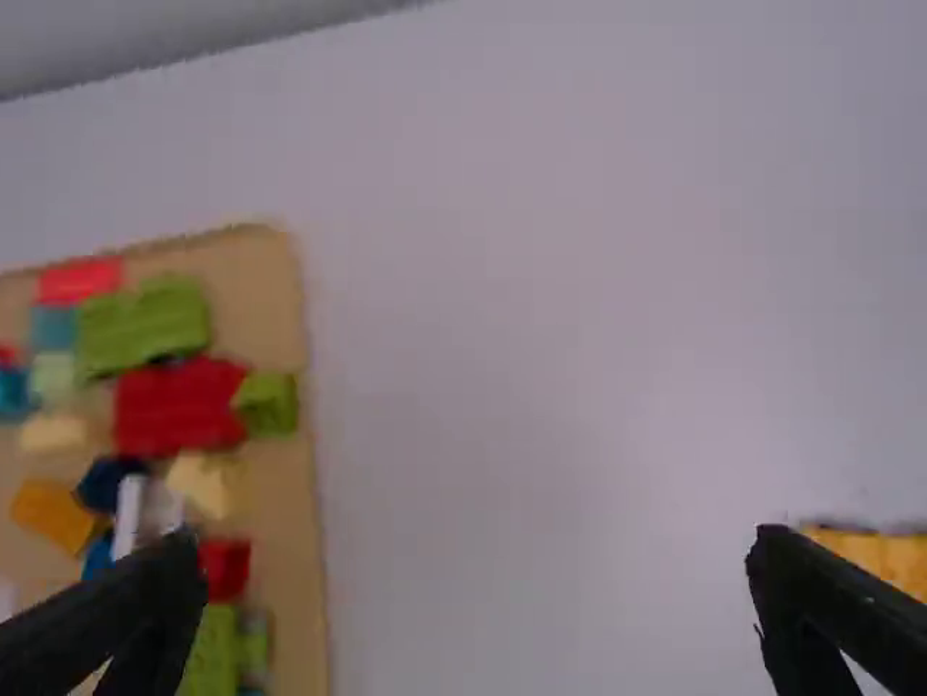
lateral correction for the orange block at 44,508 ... left
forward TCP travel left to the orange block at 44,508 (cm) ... 22
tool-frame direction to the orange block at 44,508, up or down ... down
